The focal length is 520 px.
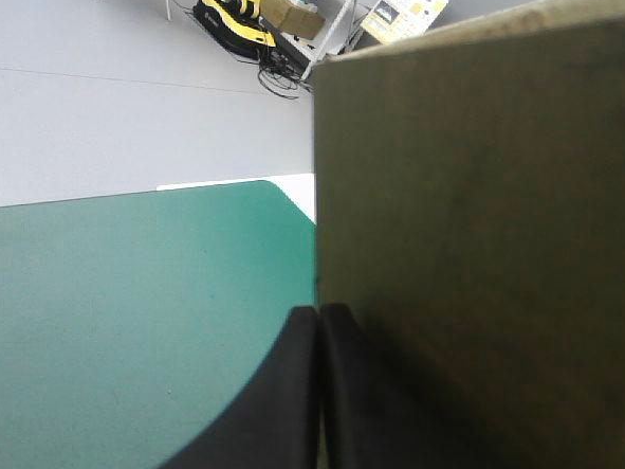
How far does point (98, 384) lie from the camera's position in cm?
52.2

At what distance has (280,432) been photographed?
71 mm

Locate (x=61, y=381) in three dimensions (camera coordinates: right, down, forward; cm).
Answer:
(-23.5, 13.7, 50.3)

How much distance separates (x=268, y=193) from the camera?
0.977 metres

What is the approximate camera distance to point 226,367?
2.043 ft

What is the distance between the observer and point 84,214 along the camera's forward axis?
67.0 centimetres

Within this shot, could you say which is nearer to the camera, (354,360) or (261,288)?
(354,360)

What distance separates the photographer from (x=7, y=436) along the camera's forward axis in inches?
17.50

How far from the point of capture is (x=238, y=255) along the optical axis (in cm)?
78.8

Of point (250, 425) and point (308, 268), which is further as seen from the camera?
point (308, 268)

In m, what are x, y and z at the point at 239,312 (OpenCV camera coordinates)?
(-0.097, 0.104, 0.701)

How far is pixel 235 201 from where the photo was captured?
35.11 inches

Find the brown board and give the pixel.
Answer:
(486, 254)

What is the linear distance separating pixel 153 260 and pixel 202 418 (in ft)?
0.720

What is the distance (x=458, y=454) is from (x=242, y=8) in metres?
3.303

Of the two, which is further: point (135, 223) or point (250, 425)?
point (135, 223)

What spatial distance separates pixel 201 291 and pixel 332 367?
0.618 metres

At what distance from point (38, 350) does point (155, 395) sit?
0.120m
